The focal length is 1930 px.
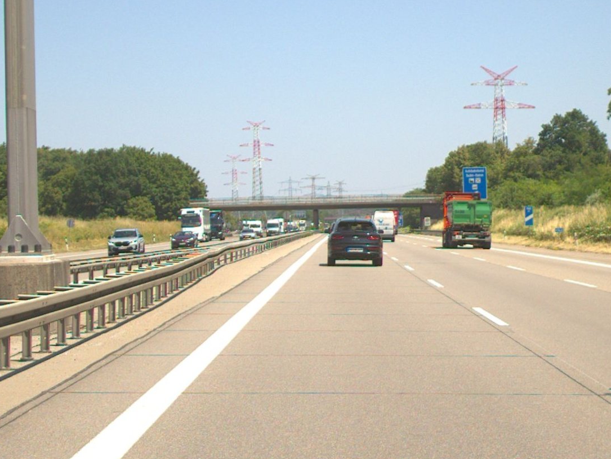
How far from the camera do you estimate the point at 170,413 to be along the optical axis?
50.4 feet

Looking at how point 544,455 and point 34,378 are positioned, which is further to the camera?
point 34,378

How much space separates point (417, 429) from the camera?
14.2 meters

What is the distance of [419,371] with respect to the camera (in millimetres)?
19715

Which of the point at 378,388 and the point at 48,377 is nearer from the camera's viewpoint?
the point at 378,388

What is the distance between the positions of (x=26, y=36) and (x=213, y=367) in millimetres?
8708

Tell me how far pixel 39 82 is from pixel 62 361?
7383mm

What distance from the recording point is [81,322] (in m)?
23.8

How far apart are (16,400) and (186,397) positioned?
145 centimetres

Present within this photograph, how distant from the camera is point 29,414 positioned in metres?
15.1

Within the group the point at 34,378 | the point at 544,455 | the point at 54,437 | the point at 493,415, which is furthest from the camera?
the point at 34,378

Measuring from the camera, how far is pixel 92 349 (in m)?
23.0

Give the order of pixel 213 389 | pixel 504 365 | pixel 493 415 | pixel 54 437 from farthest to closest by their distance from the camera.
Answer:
pixel 504 365
pixel 213 389
pixel 493 415
pixel 54 437

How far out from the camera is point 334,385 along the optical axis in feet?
59.2

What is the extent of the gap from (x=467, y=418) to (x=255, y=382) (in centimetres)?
359

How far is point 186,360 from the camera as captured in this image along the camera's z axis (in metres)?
20.8

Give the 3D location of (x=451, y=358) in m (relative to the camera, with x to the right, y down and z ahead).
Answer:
(1.64, 1.44, 21.62)

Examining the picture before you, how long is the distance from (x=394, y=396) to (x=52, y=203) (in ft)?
38.3

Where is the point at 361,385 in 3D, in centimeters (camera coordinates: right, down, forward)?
(53, 145, 1802)

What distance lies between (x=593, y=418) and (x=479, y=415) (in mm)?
900

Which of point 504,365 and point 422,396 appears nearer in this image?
point 422,396

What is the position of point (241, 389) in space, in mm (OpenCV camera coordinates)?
(-581, 1437, 17459)

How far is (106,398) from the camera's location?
16640 mm
